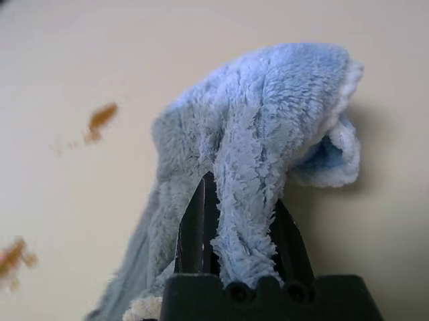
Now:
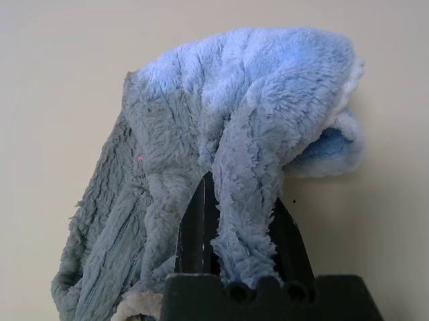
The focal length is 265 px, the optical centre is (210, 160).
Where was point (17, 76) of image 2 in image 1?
[121, 107]
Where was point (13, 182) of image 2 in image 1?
[118, 192]
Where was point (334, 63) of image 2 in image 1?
moved
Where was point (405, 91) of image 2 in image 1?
out of view
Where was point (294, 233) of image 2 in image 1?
on the gripper
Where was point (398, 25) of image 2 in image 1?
out of view
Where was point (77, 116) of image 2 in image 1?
hidden
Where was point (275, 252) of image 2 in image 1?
on the gripper
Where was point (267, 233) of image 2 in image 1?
on the gripper
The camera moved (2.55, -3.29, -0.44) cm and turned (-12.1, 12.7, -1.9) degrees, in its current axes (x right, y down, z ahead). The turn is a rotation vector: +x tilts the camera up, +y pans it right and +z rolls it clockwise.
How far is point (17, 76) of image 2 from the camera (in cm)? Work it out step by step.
In image 1: (121, 107)
Lens distortion: small
With the camera's turn undone = (121, 107) rotated by (12.1, -12.7, 1.9) degrees = (42, 30)
Parallax in y = 30 - 76 = -46 px
Pixels from centre = 30 - 160 = -130 px
Depth = (focal length * move down - pixels from centre * move ahead) / parallax = (265 * (-3.29) - (-130) * (-0.44)) / (-46) = (-871.85 - 57.2) / (-46) = -929.05 / (-46) = 20.2 cm
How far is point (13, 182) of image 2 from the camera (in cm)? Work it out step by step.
In image 1: (118, 192)
Lens distortion: small
With the camera's turn undone = (118, 192) rotated by (12.1, -12.7, 1.9) degrees = (45, 132)
Parallax in y = 132 - 182 = -50 px
Pixels from centre = 132 - 160 = -28 px
Depth = (focal length * move down - pixels from centre * move ahead) / parallax = (265 * (-3.29) - (-28) * (-0.44)) / (-50) = (-871.85 - 12.32) / (-50) = -884.17 / (-50) = 17.7 cm
